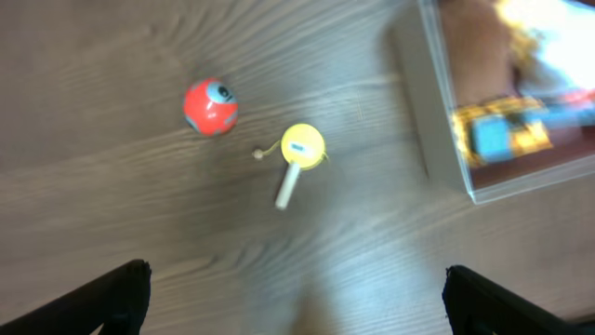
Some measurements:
In image terms, which way, right or left, should the gripper shift to go from the brown plush at (476, 32) over to the ball at (209, 102)? -> left
After rotating the image a quarter turn to the left, would the brown plush at (476, 32) sit below or above the ball at (209, 102)? -> above
